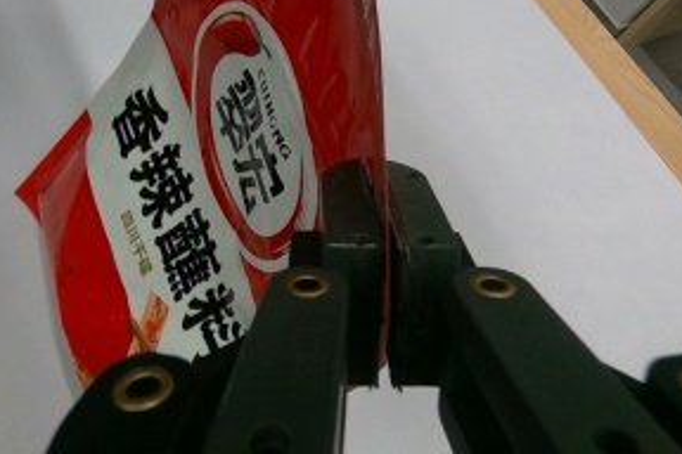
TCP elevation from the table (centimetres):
16.6
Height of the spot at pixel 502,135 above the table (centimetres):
0.0
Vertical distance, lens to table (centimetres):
26.1
